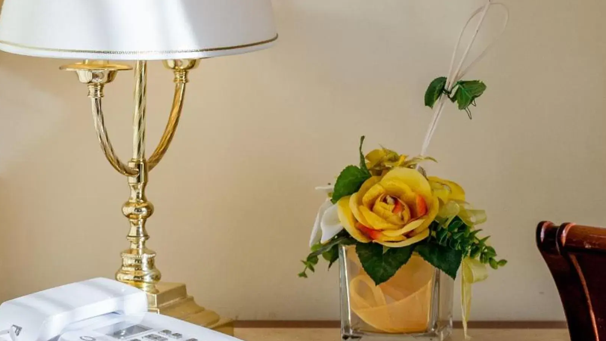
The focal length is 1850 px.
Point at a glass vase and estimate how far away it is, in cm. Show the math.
Position in the image: (394, 305)
Edges: (339, 297), (452, 313)
Size in the image = sqrt((452 - 339)^2 + (313 - 297)^2) = 114 px
Actual size ≈ 11.5 cm
Distance = focal length * actual size / size in the image = 1850 * 11.5 / 114 = 186.6 cm
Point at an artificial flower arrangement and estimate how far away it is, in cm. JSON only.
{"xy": [407, 207], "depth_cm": 180.8}
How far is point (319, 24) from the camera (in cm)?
198.0
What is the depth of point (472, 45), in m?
1.98
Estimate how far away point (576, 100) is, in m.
1.99
